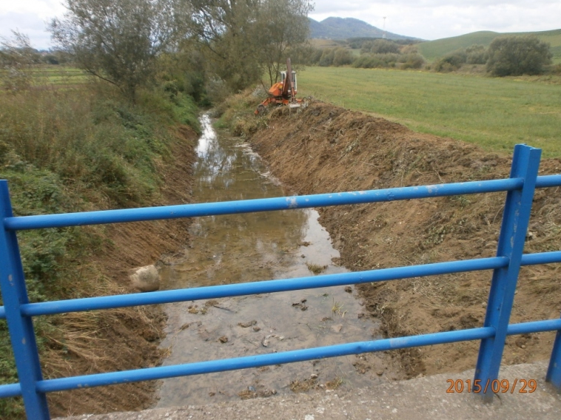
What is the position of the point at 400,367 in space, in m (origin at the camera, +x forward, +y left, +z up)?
(5.09, -1.49, -1.97)

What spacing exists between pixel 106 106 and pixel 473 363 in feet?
43.6

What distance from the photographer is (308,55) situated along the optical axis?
25.7m

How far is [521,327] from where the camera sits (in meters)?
2.14

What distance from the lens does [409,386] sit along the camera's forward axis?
2358mm

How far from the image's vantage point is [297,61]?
83.8 feet

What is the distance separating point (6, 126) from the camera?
22.9 feet

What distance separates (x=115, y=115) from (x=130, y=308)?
31.8 feet

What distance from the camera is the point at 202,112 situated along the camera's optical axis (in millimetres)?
32293

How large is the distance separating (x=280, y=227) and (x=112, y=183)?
12.9 ft

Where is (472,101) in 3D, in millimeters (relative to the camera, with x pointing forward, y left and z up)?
(19957, -9342, 5274)

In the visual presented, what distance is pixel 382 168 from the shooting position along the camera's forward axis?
9991mm

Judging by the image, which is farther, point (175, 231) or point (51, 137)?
point (175, 231)

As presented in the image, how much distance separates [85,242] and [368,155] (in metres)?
7.39

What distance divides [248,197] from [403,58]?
67.0 metres

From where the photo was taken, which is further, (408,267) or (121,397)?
(121,397)

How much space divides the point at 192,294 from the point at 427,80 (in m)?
38.9

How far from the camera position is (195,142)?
20.7 meters

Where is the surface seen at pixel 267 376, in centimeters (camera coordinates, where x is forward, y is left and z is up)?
(496, 16, -203)

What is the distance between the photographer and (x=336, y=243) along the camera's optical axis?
29.2 ft

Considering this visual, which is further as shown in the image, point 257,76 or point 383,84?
point 383,84

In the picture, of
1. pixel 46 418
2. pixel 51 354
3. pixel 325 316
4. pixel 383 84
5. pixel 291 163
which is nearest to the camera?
pixel 46 418

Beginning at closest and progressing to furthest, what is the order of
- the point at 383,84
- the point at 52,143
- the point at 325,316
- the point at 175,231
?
the point at 325,316, the point at 52,143, the point at 175,231, the point at 383,84
